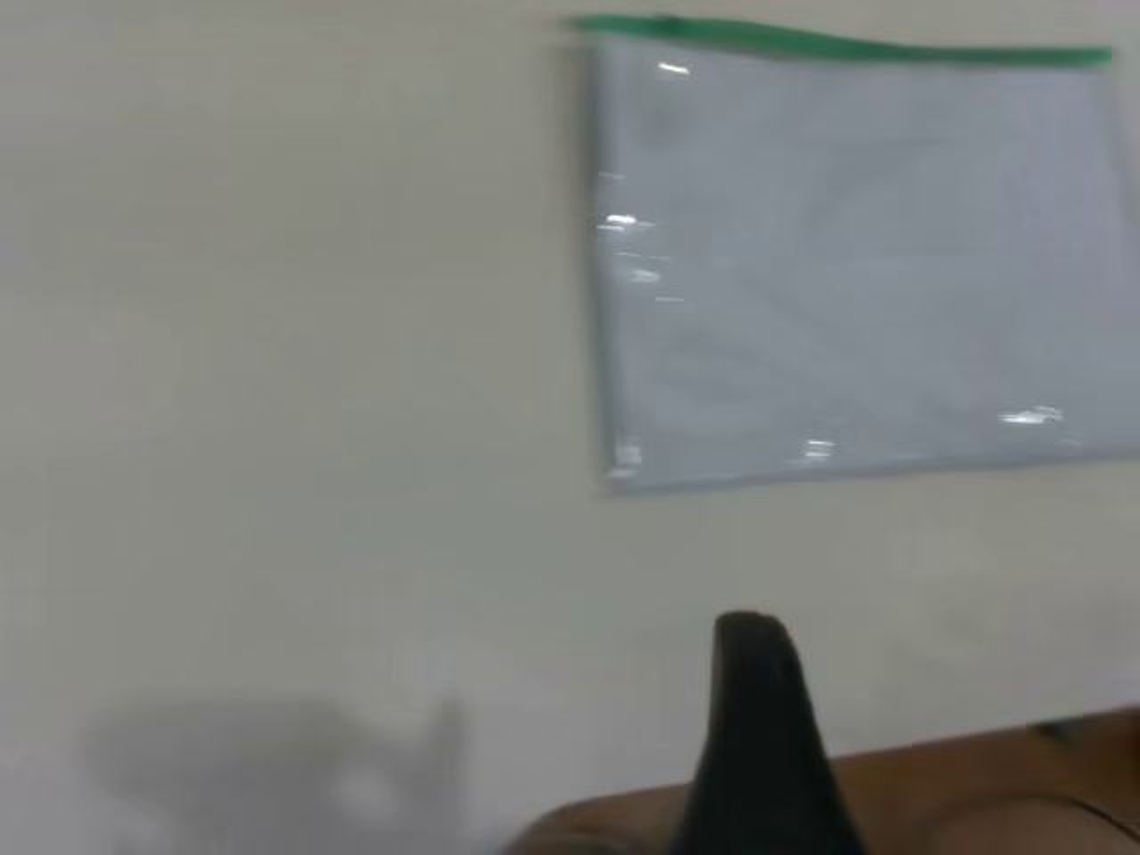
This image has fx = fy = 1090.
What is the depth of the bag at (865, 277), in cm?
59.0
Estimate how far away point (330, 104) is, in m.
0.512
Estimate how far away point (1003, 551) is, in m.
0.541
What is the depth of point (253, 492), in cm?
46.0
